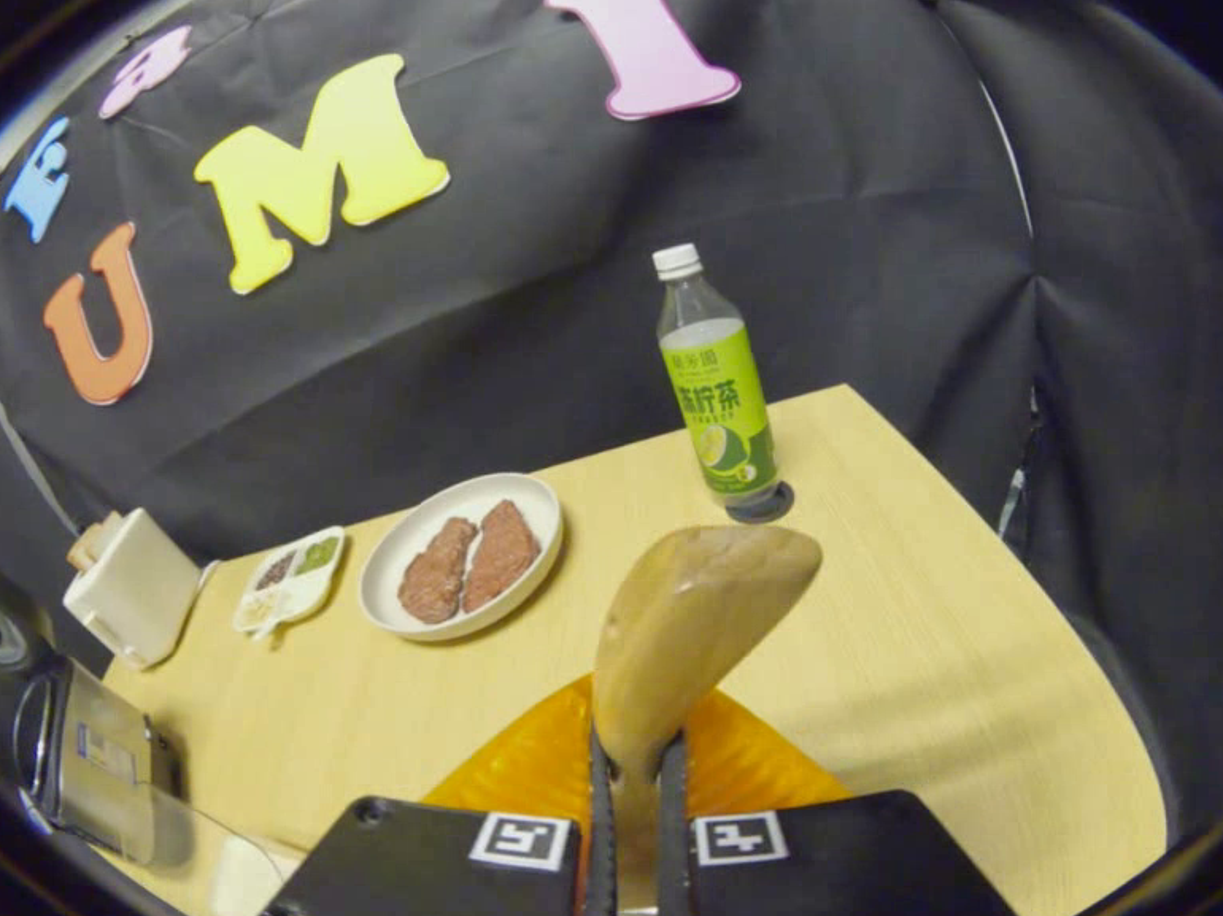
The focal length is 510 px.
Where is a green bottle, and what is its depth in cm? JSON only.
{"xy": [706, 342], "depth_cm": 30.9}
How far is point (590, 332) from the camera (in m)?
0.595
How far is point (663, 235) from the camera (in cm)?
53.5
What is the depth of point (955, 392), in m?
0.626
